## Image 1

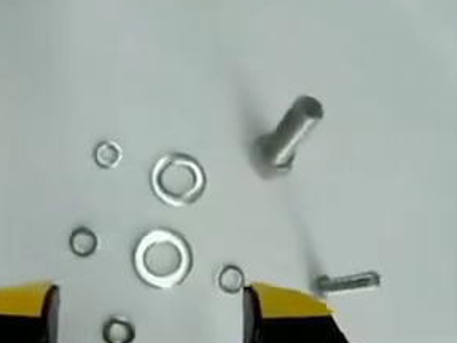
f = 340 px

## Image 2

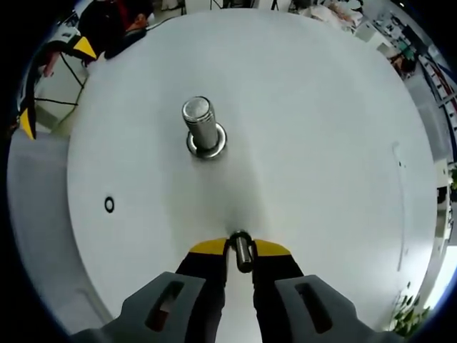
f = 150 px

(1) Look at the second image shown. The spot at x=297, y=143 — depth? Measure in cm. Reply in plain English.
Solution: From where the picture was taken, the spot at x=297, y=143 is about 15.1 cm away.
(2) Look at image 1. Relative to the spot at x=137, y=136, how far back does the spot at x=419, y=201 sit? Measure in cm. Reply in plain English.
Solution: How much farther the spot at x=419, y=201 is than the spot at x=137, y=136 from the camera: 4.3 cm.
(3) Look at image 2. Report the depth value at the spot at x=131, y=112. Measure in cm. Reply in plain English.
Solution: The image puts the spot at x=131, y=112 at a depth of 15.0 cm.
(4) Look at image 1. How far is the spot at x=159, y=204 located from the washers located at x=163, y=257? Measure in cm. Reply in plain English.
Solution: The straight-line distance between the spot at x=159, y=204 and the washers located at x=163, y=257 is 3.3 cm.
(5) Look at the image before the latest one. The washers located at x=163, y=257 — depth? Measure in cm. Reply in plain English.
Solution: Measured from the camera, the washers located at x=163, y=257 are 19.3 cm away.
